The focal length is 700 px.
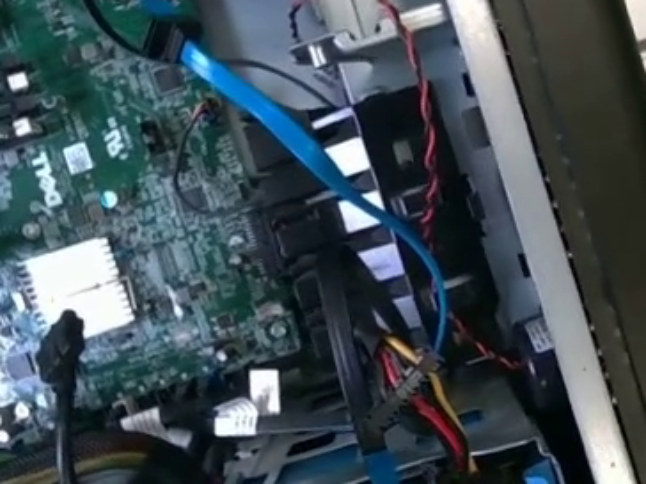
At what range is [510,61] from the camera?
18.2 centimetres

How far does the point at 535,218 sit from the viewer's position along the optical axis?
182 millimetres

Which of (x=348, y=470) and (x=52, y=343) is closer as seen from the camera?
(x=348, y=470)

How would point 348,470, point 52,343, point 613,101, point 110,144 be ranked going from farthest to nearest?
point 110,144 → point 52,343 → point 348,470 → point 613,101

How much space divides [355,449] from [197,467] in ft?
0.258

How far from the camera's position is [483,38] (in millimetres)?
181

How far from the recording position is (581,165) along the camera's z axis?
7.05 inches

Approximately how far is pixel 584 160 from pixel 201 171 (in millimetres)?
209

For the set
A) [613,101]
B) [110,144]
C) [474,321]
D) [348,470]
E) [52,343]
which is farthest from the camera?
[110,144]

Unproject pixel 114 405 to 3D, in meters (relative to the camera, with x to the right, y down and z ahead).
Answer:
(-0.099, 0.079, 0.351)

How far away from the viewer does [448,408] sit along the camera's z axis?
0.175 metres

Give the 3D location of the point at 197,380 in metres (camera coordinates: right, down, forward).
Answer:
(-0.060, 0.067, 0.349)

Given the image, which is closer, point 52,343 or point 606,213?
point 606,213

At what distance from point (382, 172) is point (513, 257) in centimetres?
5.8

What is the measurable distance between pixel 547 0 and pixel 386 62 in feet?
0.269

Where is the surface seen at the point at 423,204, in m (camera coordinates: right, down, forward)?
(0.035, -0.013, 0.243)

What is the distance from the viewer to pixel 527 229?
0.183 metres

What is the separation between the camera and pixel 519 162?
0.182 meters

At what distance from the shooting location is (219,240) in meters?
0.347

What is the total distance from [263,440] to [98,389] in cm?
10.8

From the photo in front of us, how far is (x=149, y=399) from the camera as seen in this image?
1.152ft

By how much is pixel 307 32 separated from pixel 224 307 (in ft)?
0.479

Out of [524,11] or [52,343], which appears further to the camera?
[52,343]
